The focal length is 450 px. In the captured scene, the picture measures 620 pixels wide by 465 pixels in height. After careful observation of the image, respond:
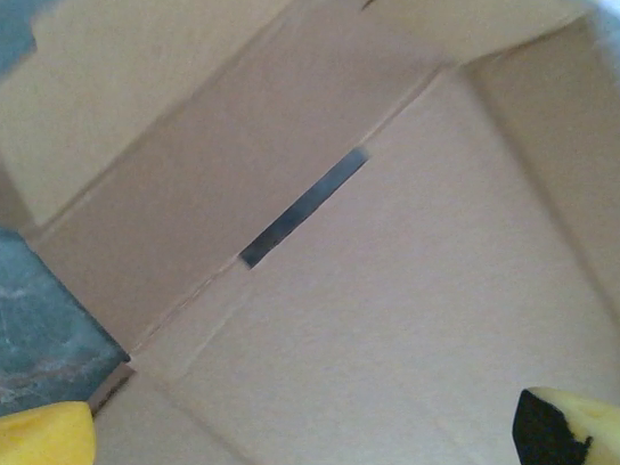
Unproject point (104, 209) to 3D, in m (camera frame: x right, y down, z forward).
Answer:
(-0.079, -0.009, 0.169)

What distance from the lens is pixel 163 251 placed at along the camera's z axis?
0.587 ft

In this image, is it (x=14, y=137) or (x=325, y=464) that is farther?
(x=325, y=464)

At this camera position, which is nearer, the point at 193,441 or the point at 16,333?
the point at 16,333

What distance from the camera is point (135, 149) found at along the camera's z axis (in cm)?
17.8

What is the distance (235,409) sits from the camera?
184 mm

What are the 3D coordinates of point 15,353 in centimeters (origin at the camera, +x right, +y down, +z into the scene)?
(-10.0, 4.1, 14.6)

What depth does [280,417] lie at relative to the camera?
194 mm

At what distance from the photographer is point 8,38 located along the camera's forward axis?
0.161 metres

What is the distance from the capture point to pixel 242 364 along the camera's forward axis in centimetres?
18.9

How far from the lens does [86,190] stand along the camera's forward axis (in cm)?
16.7

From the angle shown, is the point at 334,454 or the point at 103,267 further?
the point at 334,454

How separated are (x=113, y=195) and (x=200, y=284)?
1.93 inches

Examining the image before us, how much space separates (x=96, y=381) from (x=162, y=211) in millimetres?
69

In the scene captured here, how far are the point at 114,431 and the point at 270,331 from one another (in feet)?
0.237

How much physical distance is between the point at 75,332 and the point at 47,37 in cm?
11.2

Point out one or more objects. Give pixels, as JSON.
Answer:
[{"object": "dark slit", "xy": [304, 205]}]

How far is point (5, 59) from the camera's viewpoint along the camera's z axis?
0.160m
